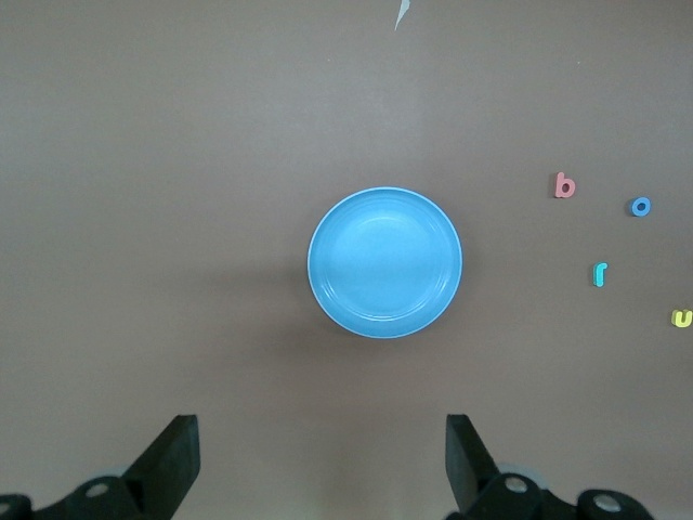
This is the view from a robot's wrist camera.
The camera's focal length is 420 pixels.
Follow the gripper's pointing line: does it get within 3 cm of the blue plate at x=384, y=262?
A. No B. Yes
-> A
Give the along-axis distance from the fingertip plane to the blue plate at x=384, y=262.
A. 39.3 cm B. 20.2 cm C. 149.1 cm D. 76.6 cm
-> A
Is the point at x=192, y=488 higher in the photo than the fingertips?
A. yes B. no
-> B
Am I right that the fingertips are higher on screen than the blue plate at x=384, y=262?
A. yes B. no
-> B
